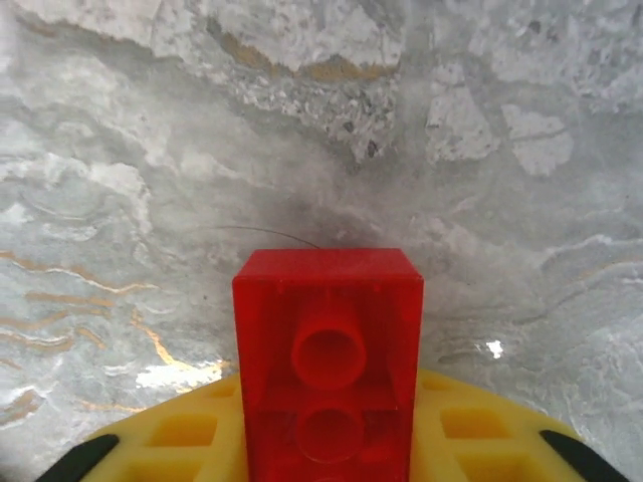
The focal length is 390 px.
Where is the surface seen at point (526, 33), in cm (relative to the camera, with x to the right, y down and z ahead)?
(4.0, -4.1, 7.6)

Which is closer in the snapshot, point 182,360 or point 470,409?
point 470,409

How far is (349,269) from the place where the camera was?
0.233 ft

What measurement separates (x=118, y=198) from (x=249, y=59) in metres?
0.043

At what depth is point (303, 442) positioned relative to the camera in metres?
0.070

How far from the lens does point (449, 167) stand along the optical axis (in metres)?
0.083

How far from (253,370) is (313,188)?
0.040m

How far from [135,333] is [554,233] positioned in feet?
0.331

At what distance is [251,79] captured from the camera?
8.2 centimetres

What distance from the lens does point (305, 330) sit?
0.214 feet

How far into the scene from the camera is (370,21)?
0.078 m

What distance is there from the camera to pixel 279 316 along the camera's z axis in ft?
0.225

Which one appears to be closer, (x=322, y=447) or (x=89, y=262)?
(x=322, y=447)

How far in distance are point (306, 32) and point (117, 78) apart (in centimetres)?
4.2

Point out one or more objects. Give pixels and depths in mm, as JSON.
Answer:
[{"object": "red brick", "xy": [327, 341], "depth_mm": 68}]

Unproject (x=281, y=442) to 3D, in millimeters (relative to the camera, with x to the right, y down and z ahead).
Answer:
(-8, 37, 71)

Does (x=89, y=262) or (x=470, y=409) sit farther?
(x=89, y=262)

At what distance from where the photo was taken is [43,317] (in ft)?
0.322
